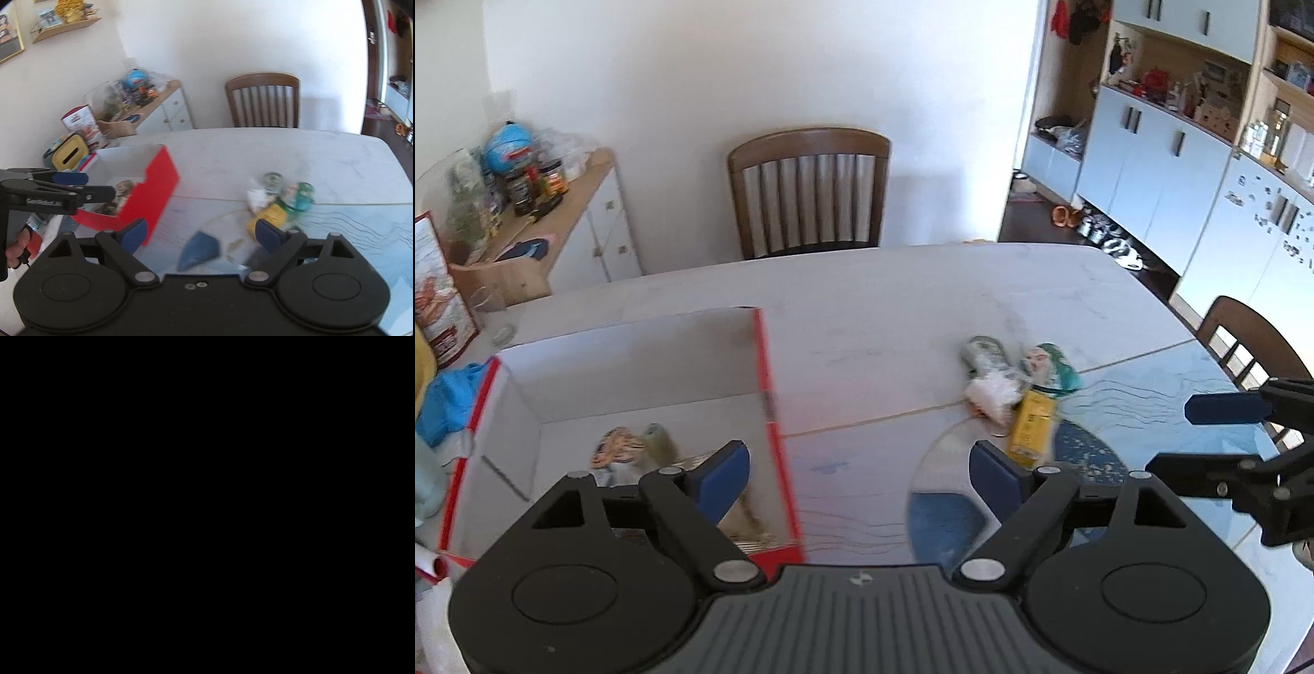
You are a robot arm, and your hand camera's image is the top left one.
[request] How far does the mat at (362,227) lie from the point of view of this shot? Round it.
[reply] Roughly 27 centimeters from the viewpoint.
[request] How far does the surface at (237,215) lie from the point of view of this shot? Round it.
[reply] Roughly 38 centimeters from the viewpoint.
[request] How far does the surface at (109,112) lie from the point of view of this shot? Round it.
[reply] Roughly 94 centimeters from the viewpoint.
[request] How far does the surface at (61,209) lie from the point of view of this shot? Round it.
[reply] Roughly 14 centimeters from the viewpoint.
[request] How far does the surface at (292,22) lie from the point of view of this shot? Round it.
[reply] Roughly 74 centimeters from the viewpoint.
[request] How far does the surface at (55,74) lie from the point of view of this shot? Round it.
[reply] Roughly 66 centimeters from the viewpoint.
